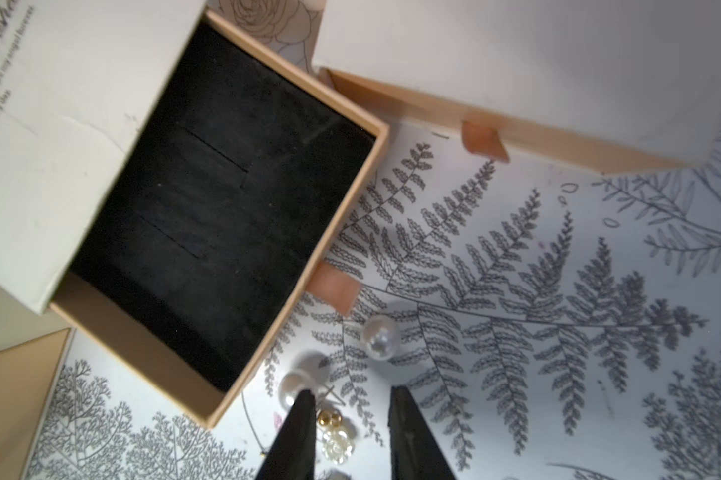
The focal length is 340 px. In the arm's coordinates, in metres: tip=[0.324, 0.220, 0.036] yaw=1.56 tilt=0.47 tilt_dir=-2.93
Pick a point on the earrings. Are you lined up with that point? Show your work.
Earrings: pixel (337, 441)
Spot straight below the gripper: (358, 370)
Gap right in the picture ≈ -0.008 m
Gap up in the picture ≈ -0.024 m
Picture right, in the arm's axes = (cos(yaw), sin(yaw)) = (cos(1.56), sin(1.56)) = (0.011, 1.000)
Picture up, in the arm's axes = (-sin(yaw), cos(yaw)) = (-1.000, 0.011)
Move = gap right × picture right + gap up × picture up = -0.008 × (0.011, 1.000) + (-0.024) × (-1.000, 0.011) = (0.024, -0.008) m
Target = tip + move = (0.324, 0.220) + (0.024, -0.008) = (0.348, 0.212) m
Distance to move = √(0.024² + (-0.008)²) = 0.025 m
Lined up (within 0.02 m)? 0.025 ≥ 0.02, so no
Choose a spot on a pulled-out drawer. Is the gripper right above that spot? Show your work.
Pulled-out drawer: pixel (222, 204)
Spot straight below the gripper: (358, 370)
Gap right in the picture ≈ -0.040 m
Gap up in the picture ≈ 0.054 m
Picture right, in the arm's axes = (cos(yaw), sin(yaw)) = (cos(1.56), sin(1.56)) = (0.011, 1.000)
Picture up, in the arm's axes = (-sin(yaw), cos(yaw)) = (-1.000, 0.011)
Move = gap right × picture right + gap up × picture up = -0.040 × (0.011, 1.000) + 0.054 × (-1.000, 0.011) = (-0.054, -0.039) m
Target = tip + move = (0.324, 0.220) + (-0.054, -0.039) = (0.270, 0.181) m
Distance to move = √((-0.054)² + (-0.039)²) = 0.067 m
Lined up (within 0.02 m)? 0.067 ≥ 0.02, so no
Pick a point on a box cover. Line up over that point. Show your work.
Box cover: pixel (38, 96)
Spot straight below the gripper: (358, 370)
Gap right in the picture ≈ -0.084 m
Gap up in the picture ≈ 0.080 m
Picture right, in the arm's axes = (cos(yaw), sin(yaw)) = (cos(1.56), sin(1.56)) = (0.011, 1.000)
Picture up, in the arm's axes = (-sin(yaw), cos(yaw)) = (-1.000, 0.011)
Move = gap right × picture right + gap up × picture up = -0.084 × (0.011, 1.000) + 0.080 × (-1.000, 0.011) = (-0.081, -0.083) m
Target = tip + move = (0.324, 0.220) + (-0.081, -0.083) = (0.243, 0.137) m
Distance to move = √((-0.081)² + (-0.083)²) = 0.116 m
Lined up before the move (within 0.02 m)? 0.116 ≥ 0.02, so no
